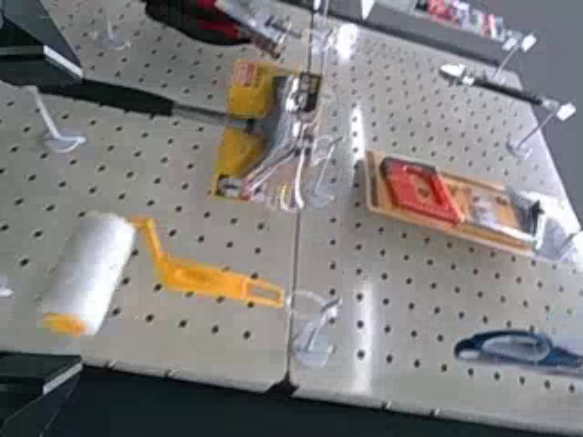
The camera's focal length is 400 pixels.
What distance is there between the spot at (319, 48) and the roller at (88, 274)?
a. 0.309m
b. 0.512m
b
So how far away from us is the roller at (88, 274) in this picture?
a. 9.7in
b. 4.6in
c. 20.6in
a
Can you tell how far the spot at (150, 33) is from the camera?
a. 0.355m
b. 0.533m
b
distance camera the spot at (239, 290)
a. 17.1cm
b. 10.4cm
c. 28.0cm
c
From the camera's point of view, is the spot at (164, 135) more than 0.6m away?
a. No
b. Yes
a
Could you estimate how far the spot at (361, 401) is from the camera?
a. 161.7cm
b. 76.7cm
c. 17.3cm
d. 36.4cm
d
